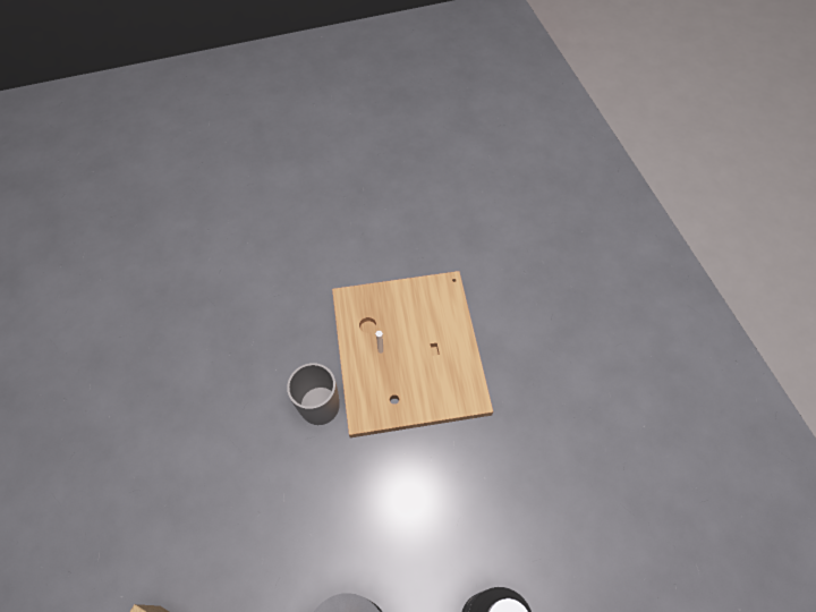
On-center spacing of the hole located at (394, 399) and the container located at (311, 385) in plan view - 80 mm
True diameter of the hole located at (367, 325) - 20 mm
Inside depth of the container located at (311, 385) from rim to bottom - 57 mm
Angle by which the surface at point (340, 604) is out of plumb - 31 deg
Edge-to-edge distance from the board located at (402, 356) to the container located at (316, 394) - 6 mm
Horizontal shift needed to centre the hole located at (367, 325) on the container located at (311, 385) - 103 mm
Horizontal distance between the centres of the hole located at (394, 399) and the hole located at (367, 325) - 93 mm
